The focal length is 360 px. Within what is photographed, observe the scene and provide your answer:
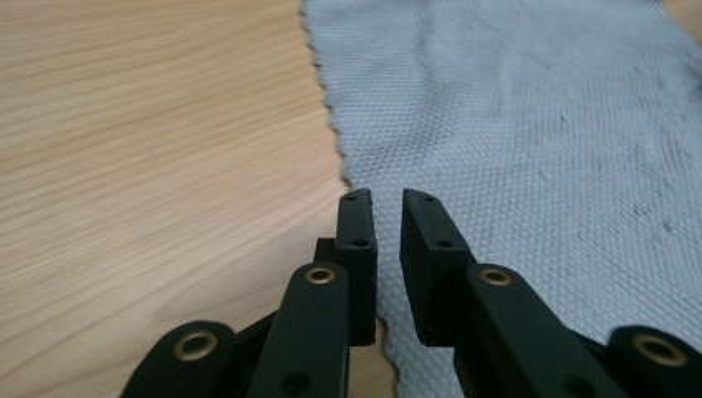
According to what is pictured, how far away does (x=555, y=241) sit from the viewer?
151 mm

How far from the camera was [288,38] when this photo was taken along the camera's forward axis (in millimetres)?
186

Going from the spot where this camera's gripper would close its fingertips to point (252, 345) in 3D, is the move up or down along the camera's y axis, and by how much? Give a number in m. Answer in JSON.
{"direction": "down", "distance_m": 0.018}

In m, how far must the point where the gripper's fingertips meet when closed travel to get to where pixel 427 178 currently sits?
0.05

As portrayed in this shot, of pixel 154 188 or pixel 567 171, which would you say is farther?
pixel 567 171

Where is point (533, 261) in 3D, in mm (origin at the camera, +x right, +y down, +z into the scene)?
(74, 25, 144)

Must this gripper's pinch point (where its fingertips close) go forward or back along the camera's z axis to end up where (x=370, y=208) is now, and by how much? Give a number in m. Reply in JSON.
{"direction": "back", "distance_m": 0.021}

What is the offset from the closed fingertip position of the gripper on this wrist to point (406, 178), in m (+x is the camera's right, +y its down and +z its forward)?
(0.013, -0.016, 0.035)

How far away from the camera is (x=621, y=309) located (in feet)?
0.46

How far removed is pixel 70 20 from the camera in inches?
6.71

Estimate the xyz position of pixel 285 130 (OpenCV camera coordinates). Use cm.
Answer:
(-2.9, -3.0, 15.8)

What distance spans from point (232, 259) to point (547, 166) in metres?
0.14

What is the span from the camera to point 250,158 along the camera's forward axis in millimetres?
148

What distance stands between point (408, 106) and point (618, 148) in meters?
0.11

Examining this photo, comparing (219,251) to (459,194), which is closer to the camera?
(219,251)

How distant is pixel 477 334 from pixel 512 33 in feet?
0.66

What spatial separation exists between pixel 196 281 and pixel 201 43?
11.9 cm

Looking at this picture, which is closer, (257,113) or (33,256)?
(33,256)

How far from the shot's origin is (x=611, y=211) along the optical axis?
162 mm

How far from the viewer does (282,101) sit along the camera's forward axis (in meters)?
0.17

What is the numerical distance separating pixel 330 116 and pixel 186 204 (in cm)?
7.2

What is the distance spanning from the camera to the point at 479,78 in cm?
18.5

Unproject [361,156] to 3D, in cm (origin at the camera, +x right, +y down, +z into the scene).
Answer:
(0.4, -1.8, 15.4)

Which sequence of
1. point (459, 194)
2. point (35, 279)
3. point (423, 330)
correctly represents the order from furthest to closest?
1. point (459, 194)
2. point (35, 279)
3. point (423, 330)

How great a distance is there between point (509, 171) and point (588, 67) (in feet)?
0.33

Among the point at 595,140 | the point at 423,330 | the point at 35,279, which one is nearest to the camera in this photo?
the point at 423,330

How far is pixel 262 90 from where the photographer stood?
167mm
